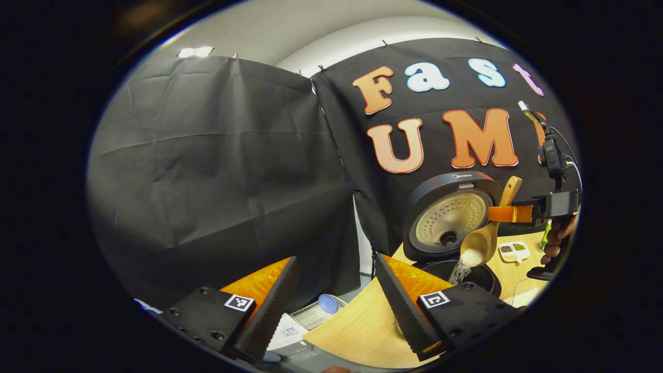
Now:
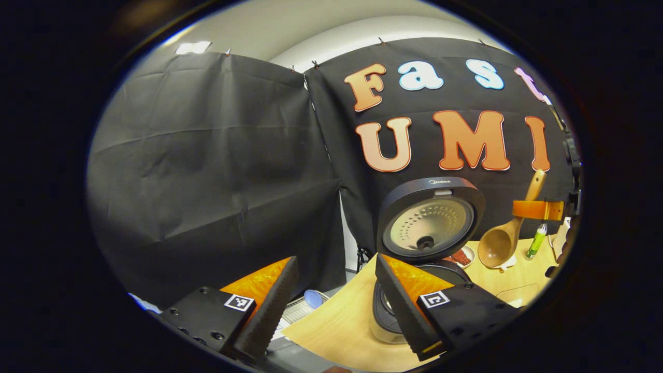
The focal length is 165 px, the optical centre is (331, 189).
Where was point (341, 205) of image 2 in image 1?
[354, 208]
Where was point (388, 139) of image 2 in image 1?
[400, 141]
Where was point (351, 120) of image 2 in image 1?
[361, 123]
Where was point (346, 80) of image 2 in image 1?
[354, 83]
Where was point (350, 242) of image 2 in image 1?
[364, 245]
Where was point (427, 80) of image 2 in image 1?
[434, 80]
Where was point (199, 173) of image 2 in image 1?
[214, 177]
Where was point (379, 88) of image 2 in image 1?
[388, 90]
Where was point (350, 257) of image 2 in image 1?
[364, 260]
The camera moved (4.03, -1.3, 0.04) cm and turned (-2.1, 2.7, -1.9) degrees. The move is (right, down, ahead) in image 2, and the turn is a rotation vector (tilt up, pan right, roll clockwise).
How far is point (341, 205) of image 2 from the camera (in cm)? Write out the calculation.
Match in image 1: (354, 208)
Lens distortion: small
With the camera's turn undone = (354, 208) rotated by (2.1, -2.7, 1.9) degrees = (346, 202)
Shift in x = 346 - 341 = 5 px, too small to triangulate
Depth ~ 125.7 cm
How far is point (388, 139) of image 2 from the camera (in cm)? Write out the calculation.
Match in image 1: (400, 141)
Lens distortion: too large to triangulate
Depth ~ 84.0 cm
